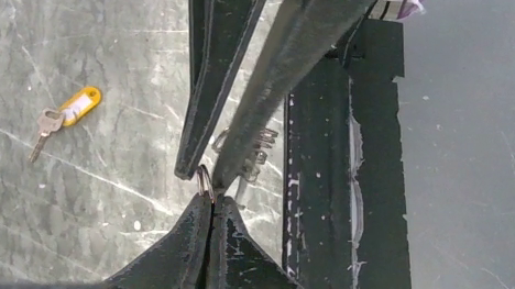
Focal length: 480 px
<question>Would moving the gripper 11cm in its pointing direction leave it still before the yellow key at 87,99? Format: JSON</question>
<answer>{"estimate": true}</answer>
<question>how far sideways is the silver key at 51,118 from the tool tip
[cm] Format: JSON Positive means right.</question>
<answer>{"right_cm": -17.3}</answer>
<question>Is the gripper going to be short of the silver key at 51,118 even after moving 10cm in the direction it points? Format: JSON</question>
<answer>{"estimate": true}</answer>
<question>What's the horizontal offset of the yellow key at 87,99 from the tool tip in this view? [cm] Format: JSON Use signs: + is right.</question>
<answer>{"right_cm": -14.0}</answer>
